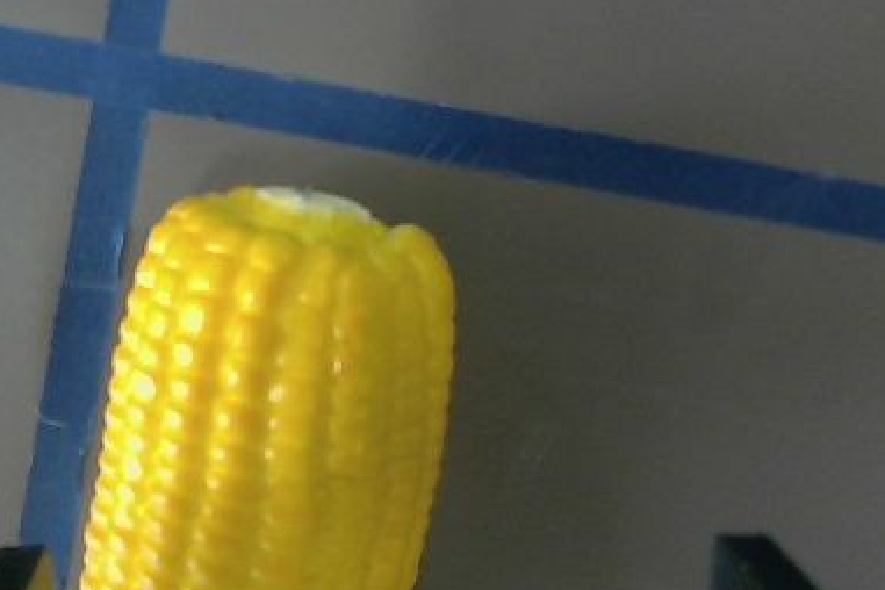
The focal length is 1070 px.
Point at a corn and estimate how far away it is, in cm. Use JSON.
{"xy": [275, 414], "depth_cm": 14.6}
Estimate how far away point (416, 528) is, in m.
0.163
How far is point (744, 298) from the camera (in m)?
0.189
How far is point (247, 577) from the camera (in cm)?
14.8
